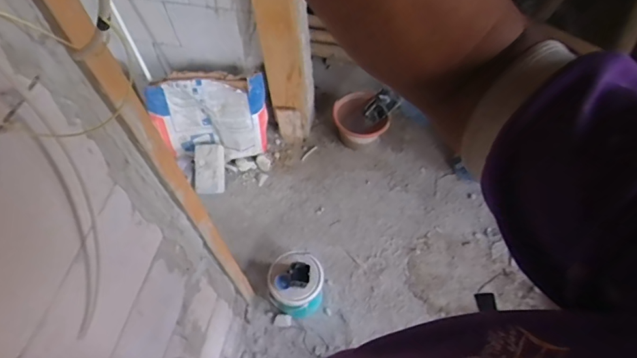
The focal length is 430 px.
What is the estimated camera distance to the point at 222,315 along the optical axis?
3.807 ft

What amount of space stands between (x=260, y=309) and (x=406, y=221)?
608mm

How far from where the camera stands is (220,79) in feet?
5.03

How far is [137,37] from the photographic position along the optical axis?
5.143 feet

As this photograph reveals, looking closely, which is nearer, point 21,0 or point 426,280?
point 21,0

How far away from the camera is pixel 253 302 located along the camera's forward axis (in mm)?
1353

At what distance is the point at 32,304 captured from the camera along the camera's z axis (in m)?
0.51

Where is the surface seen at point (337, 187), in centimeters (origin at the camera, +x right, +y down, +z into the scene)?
(7.5, 3.2, 167.0)

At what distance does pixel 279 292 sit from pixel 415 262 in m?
0.49

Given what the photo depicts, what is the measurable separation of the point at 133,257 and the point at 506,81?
61.6 cm

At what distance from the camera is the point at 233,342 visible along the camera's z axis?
127.5cm

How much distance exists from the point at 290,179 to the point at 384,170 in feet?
1.23

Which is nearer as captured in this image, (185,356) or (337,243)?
(185,356)

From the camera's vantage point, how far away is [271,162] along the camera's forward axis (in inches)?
67.92

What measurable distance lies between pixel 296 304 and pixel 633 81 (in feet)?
3.87

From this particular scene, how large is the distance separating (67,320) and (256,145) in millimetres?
1168

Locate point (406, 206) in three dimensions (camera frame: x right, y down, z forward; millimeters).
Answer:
(331, 101, 1600)

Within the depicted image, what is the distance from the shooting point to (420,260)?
147.0cm

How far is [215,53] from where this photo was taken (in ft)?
5.22

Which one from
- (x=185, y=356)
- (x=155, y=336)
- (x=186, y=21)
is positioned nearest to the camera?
(x=155, y=336)

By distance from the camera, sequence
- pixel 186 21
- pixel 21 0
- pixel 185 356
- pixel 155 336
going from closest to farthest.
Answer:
1. pixel 21 0
2. pixel 155 336
3. pixel 185 356
4. pixel 186 21

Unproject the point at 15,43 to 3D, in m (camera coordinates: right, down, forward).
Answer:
(-0.298, -0.134, 0.422)

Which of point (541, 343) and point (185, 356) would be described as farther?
point (185, 356)
